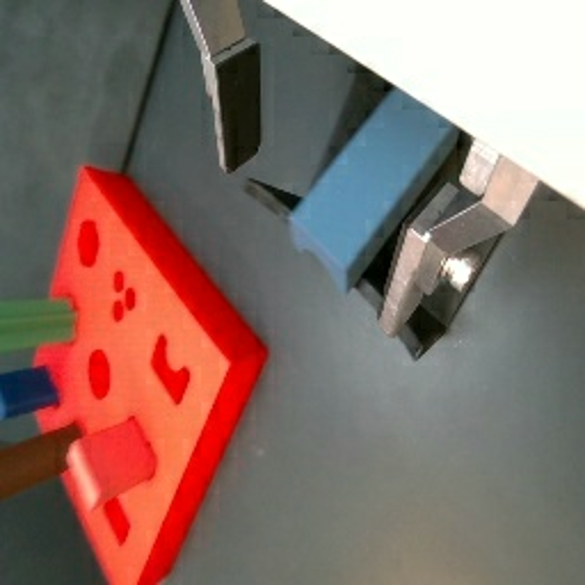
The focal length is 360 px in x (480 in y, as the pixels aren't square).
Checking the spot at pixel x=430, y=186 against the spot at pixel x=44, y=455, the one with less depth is the spot at pixel x=430, y=186.
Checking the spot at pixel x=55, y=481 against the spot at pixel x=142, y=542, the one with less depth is the spot at pixel x=142, y=542.
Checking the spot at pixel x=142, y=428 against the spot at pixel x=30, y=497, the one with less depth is the spot at pixel x=142, y=428.
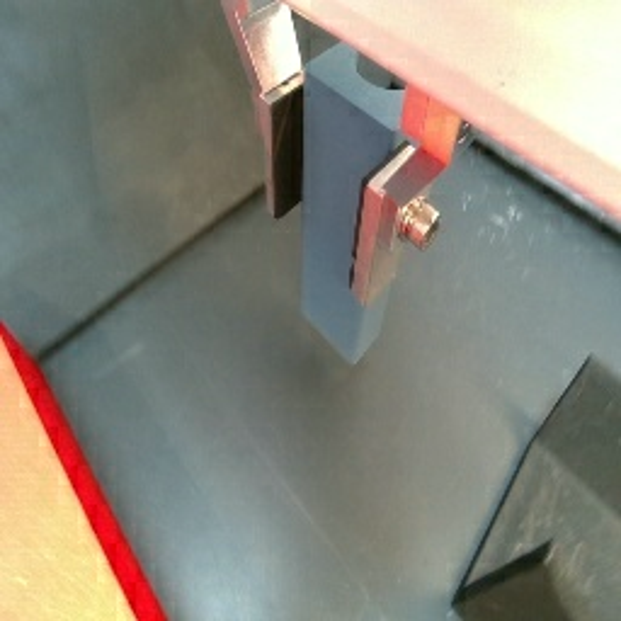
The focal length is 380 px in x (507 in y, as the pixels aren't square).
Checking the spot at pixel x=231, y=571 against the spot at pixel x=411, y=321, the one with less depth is the spot at pixel x=231, y=571.
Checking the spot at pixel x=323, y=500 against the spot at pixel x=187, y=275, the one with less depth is the spot at pixel x=323, y=500.
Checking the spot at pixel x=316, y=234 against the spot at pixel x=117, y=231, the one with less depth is the spot at pixel x=316, y=234.
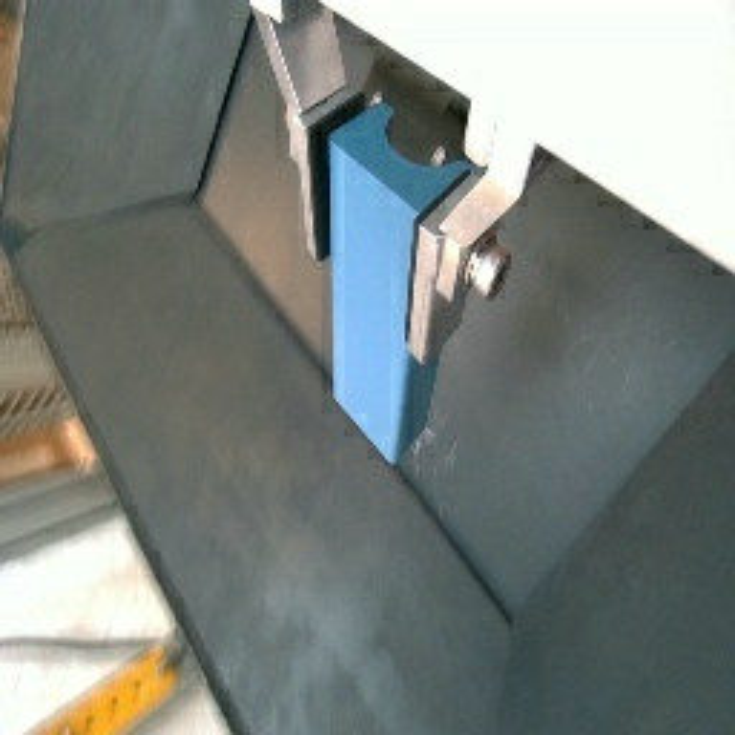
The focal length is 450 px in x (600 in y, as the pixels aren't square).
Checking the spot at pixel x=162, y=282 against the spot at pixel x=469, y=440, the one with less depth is the spot at pixel x=469, y=440.
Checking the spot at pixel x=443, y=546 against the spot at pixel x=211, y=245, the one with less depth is the spot at pixel x=443, y=546.
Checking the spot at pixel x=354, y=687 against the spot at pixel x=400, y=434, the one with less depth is the spot at pixel x=400, y=434.
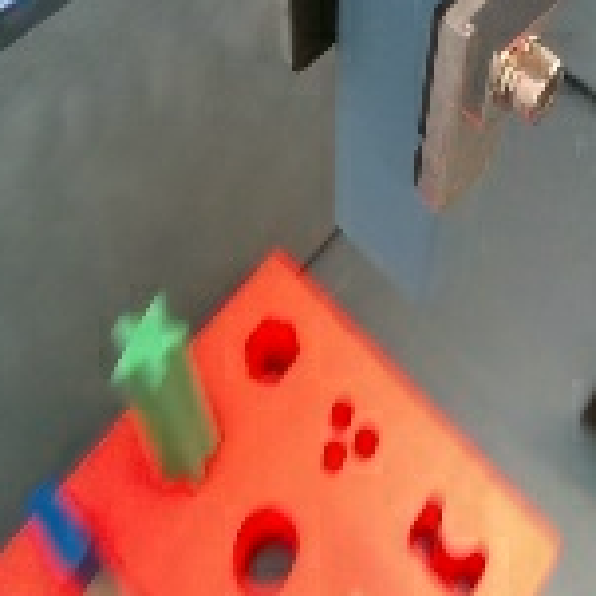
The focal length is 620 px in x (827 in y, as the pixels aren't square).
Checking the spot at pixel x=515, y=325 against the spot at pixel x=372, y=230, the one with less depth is the spot at pixel x=372, y=230.
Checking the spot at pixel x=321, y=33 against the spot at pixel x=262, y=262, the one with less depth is the spot at pixel x=321, y=33.
